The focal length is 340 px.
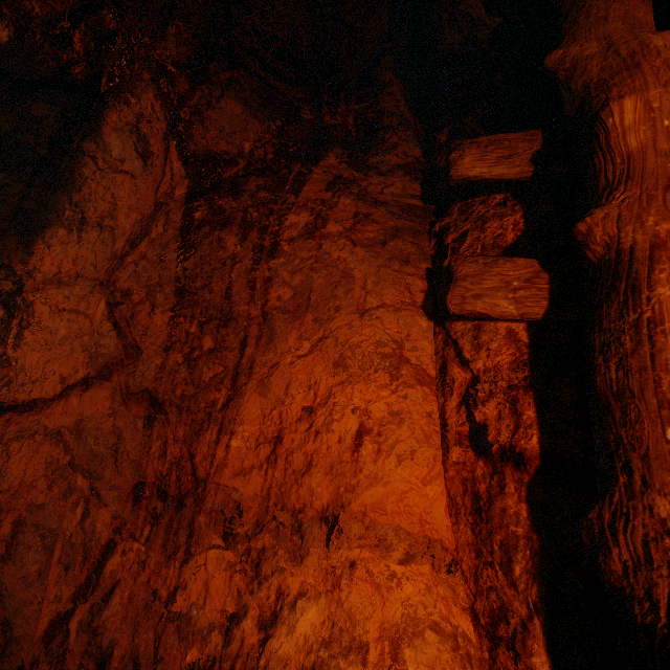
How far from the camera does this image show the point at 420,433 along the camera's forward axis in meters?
1.30

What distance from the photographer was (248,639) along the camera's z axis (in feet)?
3.87

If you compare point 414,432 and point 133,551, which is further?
point 133,551

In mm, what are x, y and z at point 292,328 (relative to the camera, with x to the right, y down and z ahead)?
(-220, -35, 1734)

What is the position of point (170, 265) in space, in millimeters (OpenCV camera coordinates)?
(-1075, -454, 2184)

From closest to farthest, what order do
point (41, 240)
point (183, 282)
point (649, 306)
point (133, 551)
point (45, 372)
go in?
point (649, 306), point (133, 551), point (183, 282), point (45, 372), point (41, 240)

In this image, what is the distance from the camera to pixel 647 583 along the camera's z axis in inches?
25.2

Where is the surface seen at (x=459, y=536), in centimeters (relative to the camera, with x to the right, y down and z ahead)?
(42, 69, 114)

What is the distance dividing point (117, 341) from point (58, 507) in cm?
101

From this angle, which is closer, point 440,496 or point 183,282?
point 440,496

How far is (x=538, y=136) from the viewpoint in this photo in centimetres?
148

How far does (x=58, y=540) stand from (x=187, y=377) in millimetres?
1181

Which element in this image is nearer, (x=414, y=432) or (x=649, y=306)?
(x=649, y=306)

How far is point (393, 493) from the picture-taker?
1.20m

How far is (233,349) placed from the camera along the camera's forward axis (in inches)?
73.0

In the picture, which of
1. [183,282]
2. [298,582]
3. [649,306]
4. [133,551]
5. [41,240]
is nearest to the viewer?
[649,306]

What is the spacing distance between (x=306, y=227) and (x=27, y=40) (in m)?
2.27

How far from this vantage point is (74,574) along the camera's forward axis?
5.79 ft

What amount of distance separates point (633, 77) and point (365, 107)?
190 centimetres

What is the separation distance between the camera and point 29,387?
231cm

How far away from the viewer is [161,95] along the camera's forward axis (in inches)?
88.8

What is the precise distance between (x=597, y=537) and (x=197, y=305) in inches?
79.9

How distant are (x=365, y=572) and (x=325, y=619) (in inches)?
7.9
